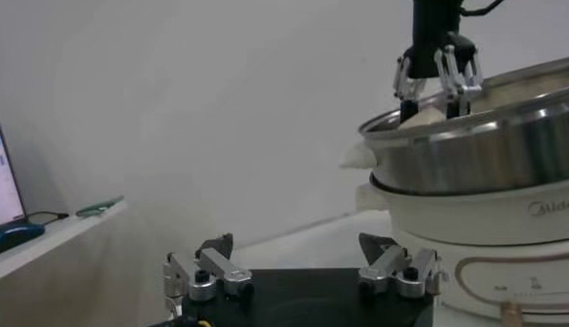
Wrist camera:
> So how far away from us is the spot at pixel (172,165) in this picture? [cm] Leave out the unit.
76
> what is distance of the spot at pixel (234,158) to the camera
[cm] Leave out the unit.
75
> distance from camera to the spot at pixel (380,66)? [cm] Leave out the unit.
68
